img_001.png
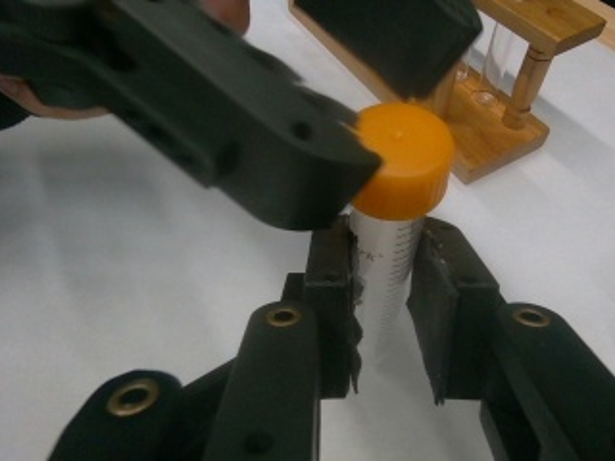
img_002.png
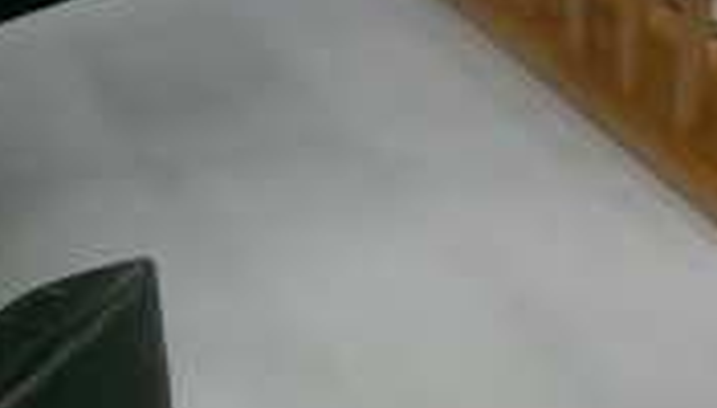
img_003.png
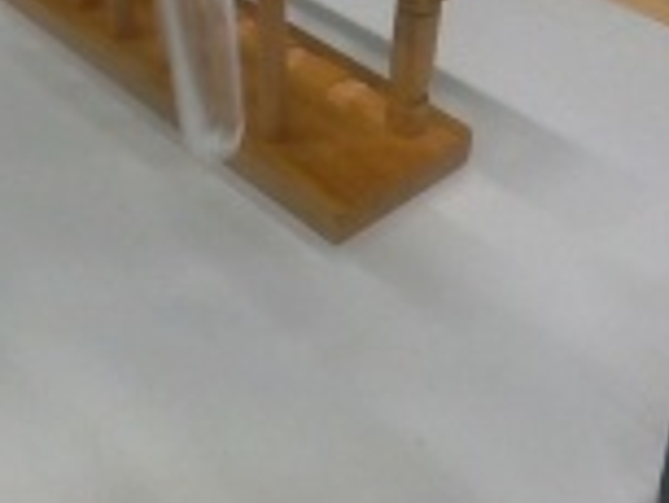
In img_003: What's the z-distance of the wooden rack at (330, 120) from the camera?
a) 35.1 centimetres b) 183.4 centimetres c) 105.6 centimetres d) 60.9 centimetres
a
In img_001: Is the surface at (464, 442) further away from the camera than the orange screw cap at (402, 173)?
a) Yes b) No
a
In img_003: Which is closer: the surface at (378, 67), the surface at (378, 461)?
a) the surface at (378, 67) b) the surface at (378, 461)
b
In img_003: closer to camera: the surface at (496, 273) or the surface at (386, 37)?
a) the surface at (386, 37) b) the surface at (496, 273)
b
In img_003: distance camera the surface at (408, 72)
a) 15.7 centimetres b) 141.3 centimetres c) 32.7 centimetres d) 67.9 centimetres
c
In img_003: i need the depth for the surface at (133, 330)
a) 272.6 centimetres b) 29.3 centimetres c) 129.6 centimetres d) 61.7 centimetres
b
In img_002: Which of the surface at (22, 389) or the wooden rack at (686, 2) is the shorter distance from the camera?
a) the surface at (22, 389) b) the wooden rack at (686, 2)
a
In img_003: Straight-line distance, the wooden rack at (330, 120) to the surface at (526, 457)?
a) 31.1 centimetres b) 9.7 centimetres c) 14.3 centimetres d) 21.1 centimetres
c
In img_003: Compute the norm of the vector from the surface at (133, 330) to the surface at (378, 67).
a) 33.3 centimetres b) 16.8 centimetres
b
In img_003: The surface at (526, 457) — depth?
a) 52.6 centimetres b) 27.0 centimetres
b
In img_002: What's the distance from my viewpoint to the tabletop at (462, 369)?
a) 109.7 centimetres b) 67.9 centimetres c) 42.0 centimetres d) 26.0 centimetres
d
